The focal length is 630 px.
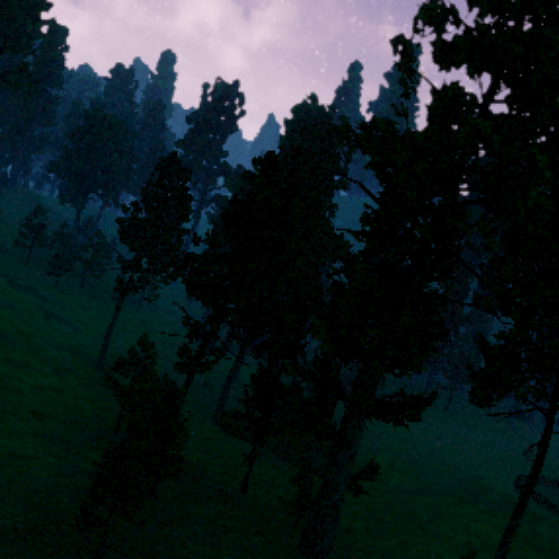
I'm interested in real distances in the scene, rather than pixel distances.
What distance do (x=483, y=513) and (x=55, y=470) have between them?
41.2 m

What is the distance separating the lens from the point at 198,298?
44689mm

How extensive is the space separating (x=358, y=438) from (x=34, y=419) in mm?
33265

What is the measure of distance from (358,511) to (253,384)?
16.7m

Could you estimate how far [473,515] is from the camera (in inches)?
2401

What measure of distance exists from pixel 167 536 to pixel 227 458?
67.0 ft

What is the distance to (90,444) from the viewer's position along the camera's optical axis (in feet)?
172

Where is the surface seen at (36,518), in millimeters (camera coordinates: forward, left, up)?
(35544, 12357, -12834)

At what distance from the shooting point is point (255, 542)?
41510mm

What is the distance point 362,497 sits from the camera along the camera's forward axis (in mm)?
59848

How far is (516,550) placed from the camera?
54444mm

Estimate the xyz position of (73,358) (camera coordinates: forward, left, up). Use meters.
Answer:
(72.36, 21.06, -8.89)

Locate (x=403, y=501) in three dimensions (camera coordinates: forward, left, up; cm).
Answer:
(6041, -1265, -2249)

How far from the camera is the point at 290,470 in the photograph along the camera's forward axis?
6247cm

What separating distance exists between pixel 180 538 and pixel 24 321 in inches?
1692

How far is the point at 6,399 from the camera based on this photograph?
55202mm

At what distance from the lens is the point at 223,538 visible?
4052cm
